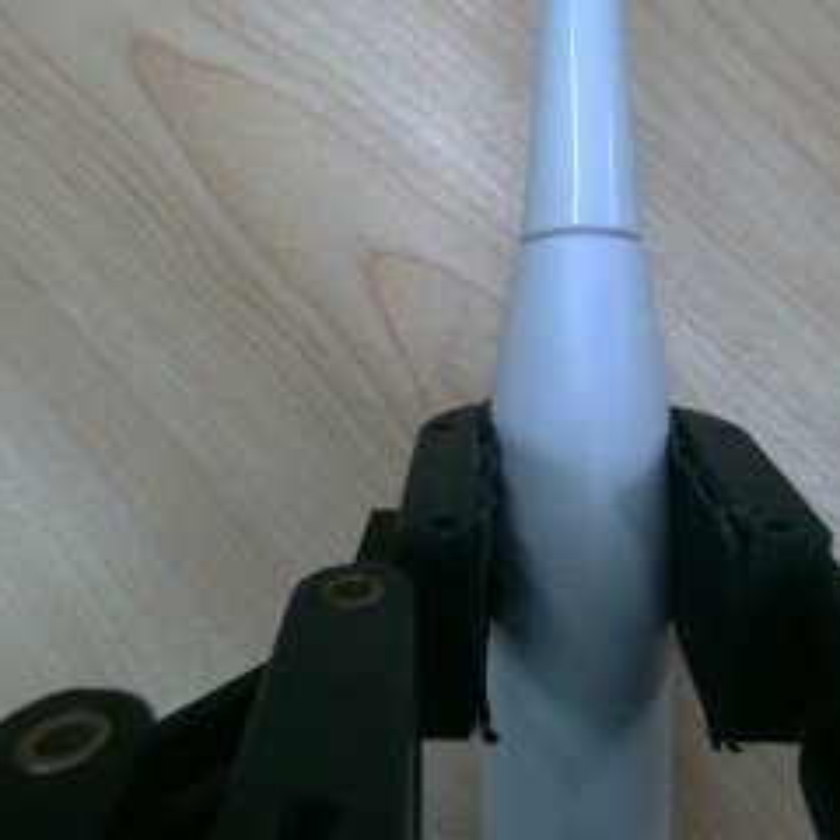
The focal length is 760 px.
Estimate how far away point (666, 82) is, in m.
0.12
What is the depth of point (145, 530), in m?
0.13
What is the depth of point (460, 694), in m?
0.08
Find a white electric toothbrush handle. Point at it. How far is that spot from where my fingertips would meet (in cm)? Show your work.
Where the fingertips would meet: pixel (569, 463), depth ≈ 11.2 cm
White electric toothbrush handle: pixel (582, 526), depth ≈ 8.7 cm
Forward = object depth - fingertip depth = 8.7 - 11.2 = -2.5 cm
Right of the fingertips ≈ 0.0 cm
Down from the fingertips ≈ 0.6 cm
Straight-line distance = √(forward² + right² + down²) = √((-2.5)² + 0.0² + 0.6²) = 2.6 cm
